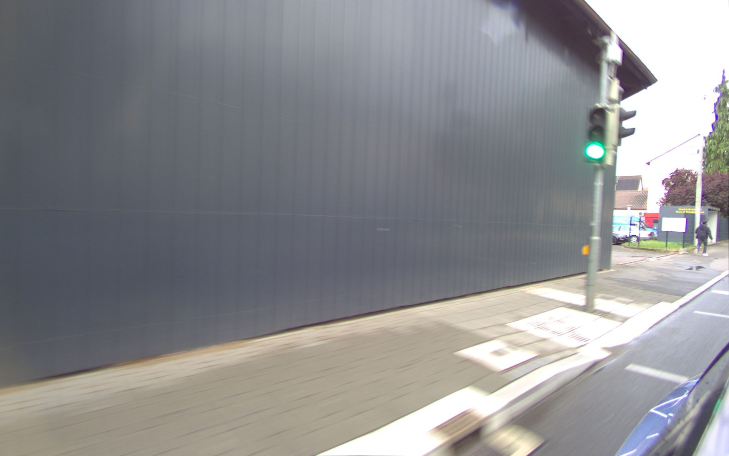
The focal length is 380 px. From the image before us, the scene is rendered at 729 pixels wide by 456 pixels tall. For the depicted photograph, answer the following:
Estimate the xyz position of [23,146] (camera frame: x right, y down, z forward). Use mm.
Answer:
(-2395, -529, 2685)

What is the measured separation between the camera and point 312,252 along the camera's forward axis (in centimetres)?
439

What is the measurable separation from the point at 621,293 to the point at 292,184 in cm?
713

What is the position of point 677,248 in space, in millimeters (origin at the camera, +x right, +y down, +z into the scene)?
(17378, 1293, 20568)

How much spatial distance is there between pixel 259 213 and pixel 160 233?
946mm

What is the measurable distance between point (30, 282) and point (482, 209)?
6054 mm

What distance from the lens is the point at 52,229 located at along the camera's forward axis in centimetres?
281

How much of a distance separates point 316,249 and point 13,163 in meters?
2.70

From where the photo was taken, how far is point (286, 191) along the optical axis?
4.09 meters

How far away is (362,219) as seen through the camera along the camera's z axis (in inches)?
189

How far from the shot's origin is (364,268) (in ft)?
16.0

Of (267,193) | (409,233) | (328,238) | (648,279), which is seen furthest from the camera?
(648,279)

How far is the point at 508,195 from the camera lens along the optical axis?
720 cm

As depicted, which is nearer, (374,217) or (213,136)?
(213,136)

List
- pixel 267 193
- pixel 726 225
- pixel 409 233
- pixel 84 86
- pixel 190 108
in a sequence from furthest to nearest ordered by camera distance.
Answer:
pixel 726 225
pixel 409 233
pixel 267 193
pixel 190 108
pixel 84 86

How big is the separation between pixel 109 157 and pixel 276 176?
1.50 meters

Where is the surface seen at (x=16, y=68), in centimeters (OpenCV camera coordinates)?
(-241, -105, 264)

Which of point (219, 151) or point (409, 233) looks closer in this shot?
point (219, 151)

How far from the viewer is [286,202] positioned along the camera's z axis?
409 centimetres

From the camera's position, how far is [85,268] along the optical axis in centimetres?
297

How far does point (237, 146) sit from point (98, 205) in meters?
1.28

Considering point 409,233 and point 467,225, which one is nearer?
point 409,233

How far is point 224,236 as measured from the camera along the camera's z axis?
12.1 feet
